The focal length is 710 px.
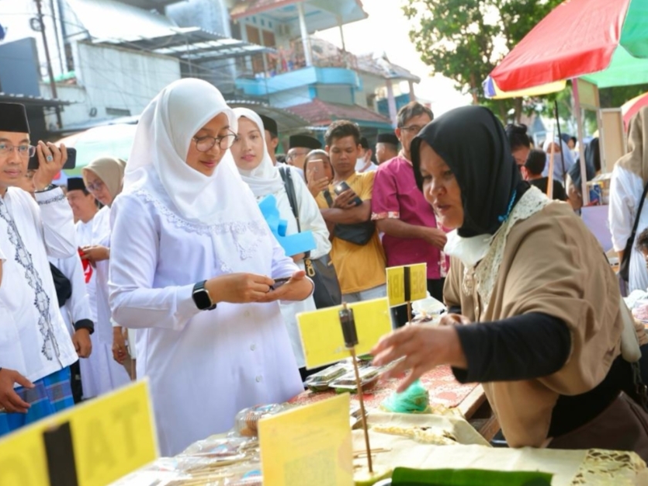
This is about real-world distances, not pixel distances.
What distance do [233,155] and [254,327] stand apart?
1.37 m

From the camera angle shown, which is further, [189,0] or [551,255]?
[189,0]

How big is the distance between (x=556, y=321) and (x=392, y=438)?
662 mm

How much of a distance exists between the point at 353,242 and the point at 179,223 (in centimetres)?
231

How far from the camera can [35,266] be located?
3.05 metres

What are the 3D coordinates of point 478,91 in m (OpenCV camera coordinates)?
(3.42, -3.34, 15.50)

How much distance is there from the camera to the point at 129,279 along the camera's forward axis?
223 cm

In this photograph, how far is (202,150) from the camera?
233 cm

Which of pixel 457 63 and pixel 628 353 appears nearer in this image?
pixel 628 353

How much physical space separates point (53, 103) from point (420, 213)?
10812mm

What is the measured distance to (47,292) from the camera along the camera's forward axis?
121 inches

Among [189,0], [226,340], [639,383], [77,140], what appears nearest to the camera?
[639,383]

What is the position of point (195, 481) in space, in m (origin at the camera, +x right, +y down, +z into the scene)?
(-0.31, 0.57, 1.70)

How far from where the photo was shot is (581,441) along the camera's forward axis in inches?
64.5

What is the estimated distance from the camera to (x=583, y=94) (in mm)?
8932

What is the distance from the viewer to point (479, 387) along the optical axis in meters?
2.27

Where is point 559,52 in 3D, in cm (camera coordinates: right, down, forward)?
(165, -133, 488)

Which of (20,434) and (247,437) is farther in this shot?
(247,437)

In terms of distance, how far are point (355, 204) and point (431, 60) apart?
1213 cm

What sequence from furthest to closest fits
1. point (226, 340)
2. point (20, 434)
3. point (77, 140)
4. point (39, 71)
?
1. point (39, 71)
2. point (77, 140)
3. point (226, 340)
4. point (20, 434)

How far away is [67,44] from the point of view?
1635 cm

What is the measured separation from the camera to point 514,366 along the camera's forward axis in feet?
4.35

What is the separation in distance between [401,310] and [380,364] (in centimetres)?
314
